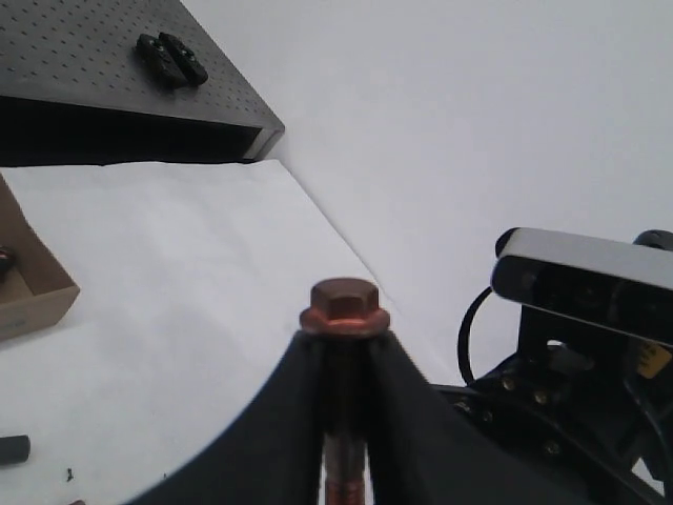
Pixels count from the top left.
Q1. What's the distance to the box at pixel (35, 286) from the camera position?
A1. The box at pixel (35, 286) lies at roughly 43.9 cm from the camera.

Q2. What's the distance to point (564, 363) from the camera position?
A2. Point (564, 363) lies at roughly 23.1 cm from the camera.

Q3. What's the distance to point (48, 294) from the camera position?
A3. Point (48, 294) lies at roughly 39.6 cm from the camera.

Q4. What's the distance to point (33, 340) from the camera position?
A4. Point (33, 340) lies at roughly 41.9 cm from the camera.

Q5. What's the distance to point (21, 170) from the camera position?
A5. Point (21, 170) lies at roughly 52.9 cm from the camera.

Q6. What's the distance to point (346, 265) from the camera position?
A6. Point (346, 265) lies at roughly 84.3 cm from the camera.

